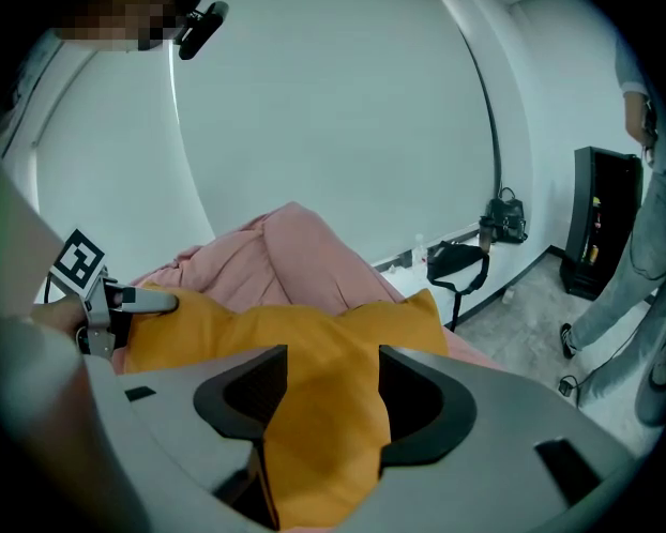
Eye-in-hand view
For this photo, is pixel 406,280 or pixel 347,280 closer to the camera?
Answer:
pixel 347,280
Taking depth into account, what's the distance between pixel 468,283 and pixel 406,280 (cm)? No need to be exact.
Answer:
31 cm
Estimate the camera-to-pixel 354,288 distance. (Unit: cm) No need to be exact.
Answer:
29 cm
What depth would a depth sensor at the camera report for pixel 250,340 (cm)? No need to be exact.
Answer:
16 cm
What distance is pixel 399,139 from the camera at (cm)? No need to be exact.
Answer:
55 cm
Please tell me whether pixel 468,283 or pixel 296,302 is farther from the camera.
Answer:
pixel 468,283
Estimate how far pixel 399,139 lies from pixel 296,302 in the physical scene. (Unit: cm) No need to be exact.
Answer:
75 cm
